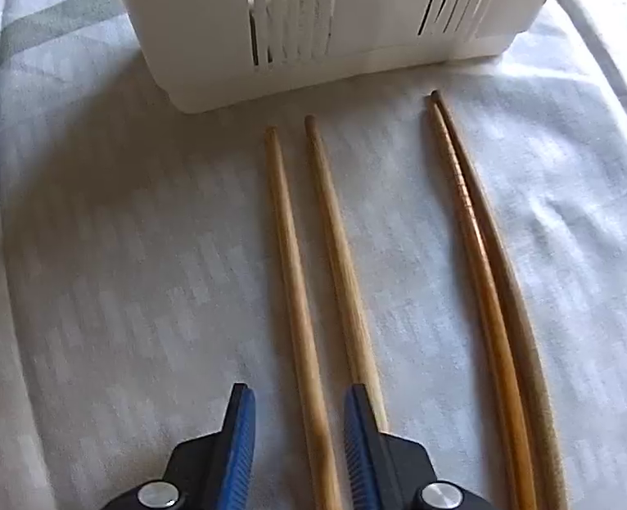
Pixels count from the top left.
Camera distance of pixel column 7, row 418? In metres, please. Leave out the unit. 0.129
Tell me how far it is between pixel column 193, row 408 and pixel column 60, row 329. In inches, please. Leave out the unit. 1.9
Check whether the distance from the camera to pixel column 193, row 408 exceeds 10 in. no
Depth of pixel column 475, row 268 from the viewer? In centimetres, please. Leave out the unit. 14.8
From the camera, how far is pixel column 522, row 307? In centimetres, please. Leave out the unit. 14.4
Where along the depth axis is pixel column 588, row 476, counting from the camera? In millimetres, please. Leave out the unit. 133
